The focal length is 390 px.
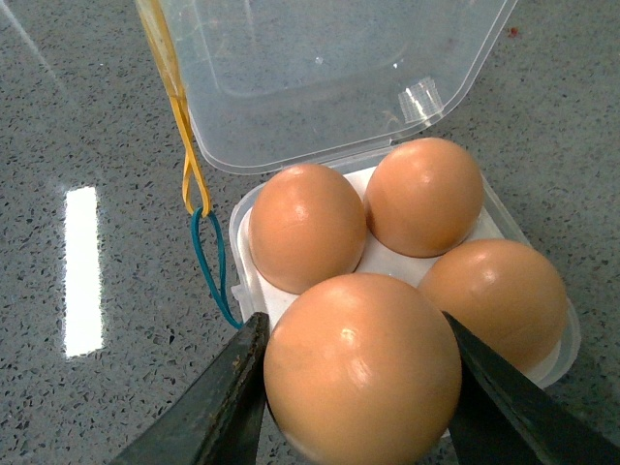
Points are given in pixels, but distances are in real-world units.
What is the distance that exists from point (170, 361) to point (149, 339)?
0.044 feet

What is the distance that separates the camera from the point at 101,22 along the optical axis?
0.276 metres

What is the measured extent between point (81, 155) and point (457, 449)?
0.222 metres

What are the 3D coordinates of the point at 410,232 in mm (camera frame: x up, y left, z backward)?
(2, -34, -133)

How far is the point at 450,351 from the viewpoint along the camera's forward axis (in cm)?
7.5

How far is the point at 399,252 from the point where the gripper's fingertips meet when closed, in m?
0.050

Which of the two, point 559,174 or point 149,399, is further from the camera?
point 559,174

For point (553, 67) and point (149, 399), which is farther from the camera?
point (553, 67)

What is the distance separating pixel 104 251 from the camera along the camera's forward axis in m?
0.180

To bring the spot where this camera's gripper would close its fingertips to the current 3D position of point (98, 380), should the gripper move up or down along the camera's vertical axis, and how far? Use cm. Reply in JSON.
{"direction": "down", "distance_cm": 3.4}

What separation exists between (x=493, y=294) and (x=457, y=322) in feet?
0.069

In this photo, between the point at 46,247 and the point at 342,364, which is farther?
the point at 46,247

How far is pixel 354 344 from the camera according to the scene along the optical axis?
2.79 inches

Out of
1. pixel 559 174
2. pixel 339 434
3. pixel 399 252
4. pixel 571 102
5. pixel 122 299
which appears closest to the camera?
pixel 339 434

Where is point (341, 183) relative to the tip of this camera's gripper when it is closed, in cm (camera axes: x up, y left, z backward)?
(4.0, -0.2, -2.8)

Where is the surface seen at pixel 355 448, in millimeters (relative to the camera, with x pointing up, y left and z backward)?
(-37, -8, -67)

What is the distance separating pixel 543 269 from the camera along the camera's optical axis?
4.24 inches

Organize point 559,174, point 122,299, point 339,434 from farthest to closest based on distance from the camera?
point 559,174 > point 122,299 > point 339,434

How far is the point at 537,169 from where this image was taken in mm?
204

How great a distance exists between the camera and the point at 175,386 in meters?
0.149

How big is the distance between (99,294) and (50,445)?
5.8 cm

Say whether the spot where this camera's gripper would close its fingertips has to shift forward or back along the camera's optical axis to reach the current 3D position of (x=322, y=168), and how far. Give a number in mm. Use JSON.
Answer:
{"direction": "forward", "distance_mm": 28}

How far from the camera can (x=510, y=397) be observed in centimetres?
6.8

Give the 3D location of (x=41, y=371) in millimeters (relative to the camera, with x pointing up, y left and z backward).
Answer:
(-54, 108, -153)

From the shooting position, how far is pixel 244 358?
79mm

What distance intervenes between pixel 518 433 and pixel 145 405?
0.132 metres

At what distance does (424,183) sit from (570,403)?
0.102 meters
